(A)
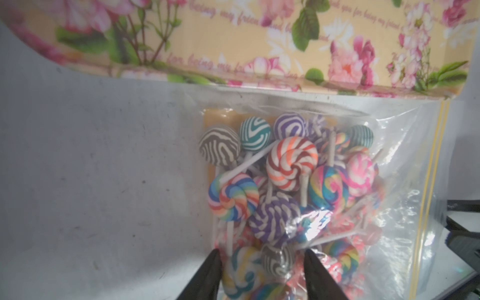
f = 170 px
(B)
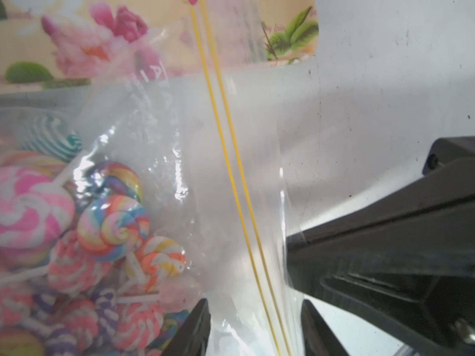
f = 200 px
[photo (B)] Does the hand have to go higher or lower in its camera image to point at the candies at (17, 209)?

Up from the camera's view.

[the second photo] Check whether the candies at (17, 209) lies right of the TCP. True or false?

false

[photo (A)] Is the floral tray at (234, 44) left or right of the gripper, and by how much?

It comes to 0.3 inches to the left.

